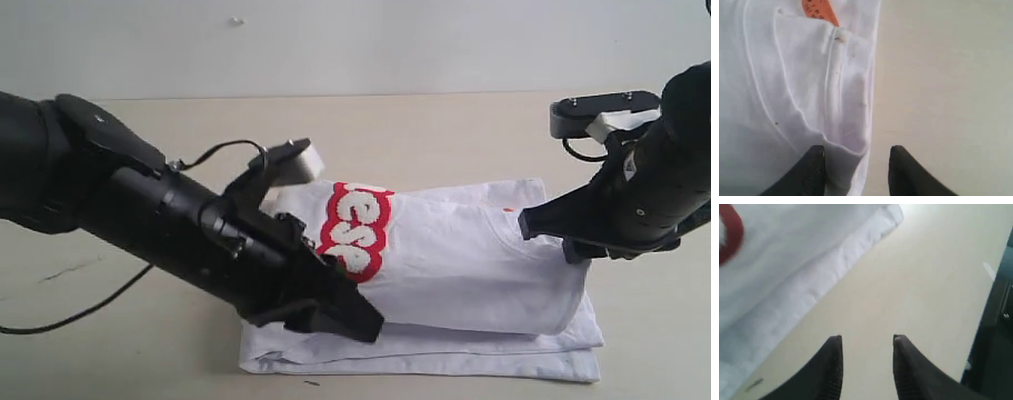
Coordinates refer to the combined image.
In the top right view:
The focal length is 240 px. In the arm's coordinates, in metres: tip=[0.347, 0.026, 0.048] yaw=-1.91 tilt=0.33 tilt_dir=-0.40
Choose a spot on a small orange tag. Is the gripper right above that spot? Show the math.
Small orange tag: at (818, 3)
Going straight down, the gripper lands at: (853, 135)
Gap right in the picture: about -0.027 m
Gap up in the picture: about 0.094 m
Picture right, in the arm's axes = (cos(yaw), sin(yaw)) = (cos(-1.91), sin(-1.91)) = (-0.333, -0.943)
Picture up, in the arm's axes = (-sin(yaw), cos(yaw)) = (0.943, -0.333)
Move = gap right * picture right + gap up * picture up = -0.027 * (-0.333, -0.943) + 0.094 * (0.943, -0.333) = (0.098, -0.006) m
New position = tip + move = (0.347, 0.026) + (0.098, -0.006) = (0.445, 0.020) m
Length of the move = sqrt(0.098^2 + (-0.006)^2) = 0.098 m
Lined up (within 0.02 m)? 0.098 >= 0.02, so no
